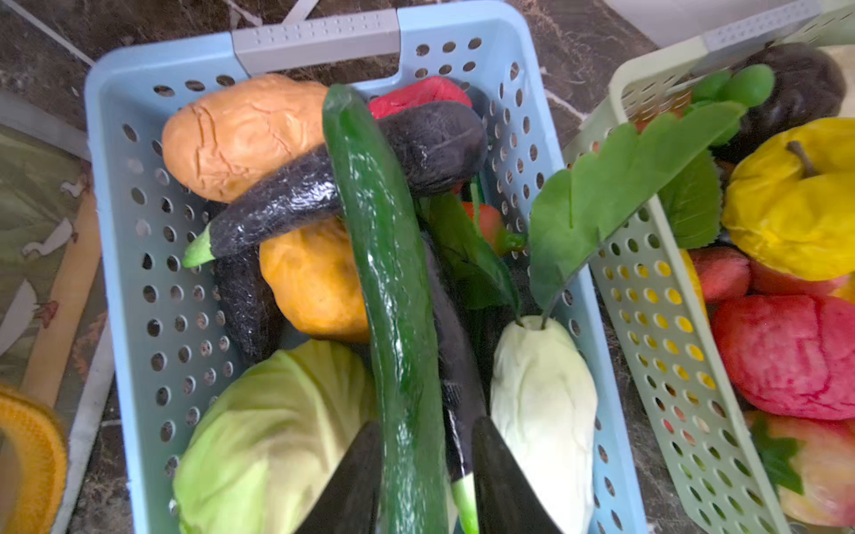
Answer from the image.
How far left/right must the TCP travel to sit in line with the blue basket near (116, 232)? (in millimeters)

135 mm left

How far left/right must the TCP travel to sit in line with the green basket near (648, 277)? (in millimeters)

132 mm right

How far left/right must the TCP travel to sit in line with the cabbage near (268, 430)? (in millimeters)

61 mm left

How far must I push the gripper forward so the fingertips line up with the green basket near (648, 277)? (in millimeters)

about 90 mm

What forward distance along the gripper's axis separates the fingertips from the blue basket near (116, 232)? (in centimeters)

about 6.2 cm

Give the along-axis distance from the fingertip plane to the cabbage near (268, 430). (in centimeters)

about 1.6 cm

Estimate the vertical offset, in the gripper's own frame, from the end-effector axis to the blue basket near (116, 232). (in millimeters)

41 mm up

